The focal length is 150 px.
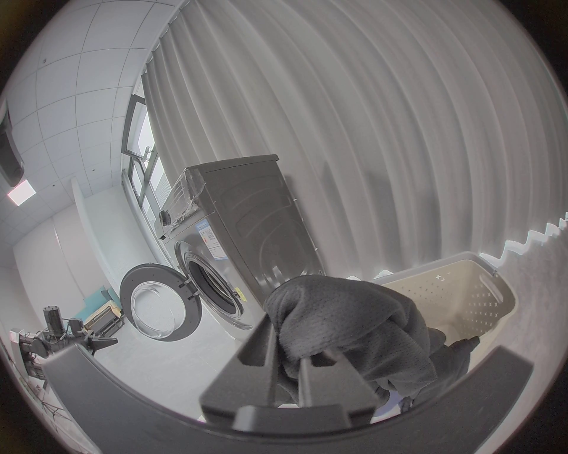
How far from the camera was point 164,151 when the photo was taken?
1132 millimetres

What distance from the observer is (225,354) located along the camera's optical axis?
0.698 m

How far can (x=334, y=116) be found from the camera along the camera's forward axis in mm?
574

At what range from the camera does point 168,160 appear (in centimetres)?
115.1

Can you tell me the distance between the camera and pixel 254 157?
487 millimetres

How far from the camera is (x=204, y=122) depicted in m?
0.800

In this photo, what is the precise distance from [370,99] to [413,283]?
664mm

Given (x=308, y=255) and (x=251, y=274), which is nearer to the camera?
(x=251, y=274)

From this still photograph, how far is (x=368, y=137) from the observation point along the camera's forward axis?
1.702ft

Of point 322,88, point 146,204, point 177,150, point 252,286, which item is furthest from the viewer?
point 146,204

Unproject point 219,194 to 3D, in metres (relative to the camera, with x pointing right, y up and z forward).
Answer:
(-0.158, 0.076, 0.353)

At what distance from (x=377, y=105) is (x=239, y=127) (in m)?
0.679

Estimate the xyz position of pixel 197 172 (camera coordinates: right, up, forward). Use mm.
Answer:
(-199, 122, 312)

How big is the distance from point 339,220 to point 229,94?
3.070 feet

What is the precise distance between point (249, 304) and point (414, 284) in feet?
1.596

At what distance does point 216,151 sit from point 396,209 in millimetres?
1034

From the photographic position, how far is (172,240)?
0.523 metres

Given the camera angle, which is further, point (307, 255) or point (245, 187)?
point (307, 255)

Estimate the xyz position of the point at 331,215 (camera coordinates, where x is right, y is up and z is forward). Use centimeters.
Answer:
(24.5, 5.8, 78.9)

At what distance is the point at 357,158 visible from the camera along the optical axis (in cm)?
62.6

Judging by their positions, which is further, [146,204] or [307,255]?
[146,204]

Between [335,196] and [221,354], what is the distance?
1090 mm

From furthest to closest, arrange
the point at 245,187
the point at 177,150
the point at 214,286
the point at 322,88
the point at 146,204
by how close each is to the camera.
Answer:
the point at 146,204 → the point at 177,150 → the point at 214,286 → the point at 322,88 → the point at 245,187
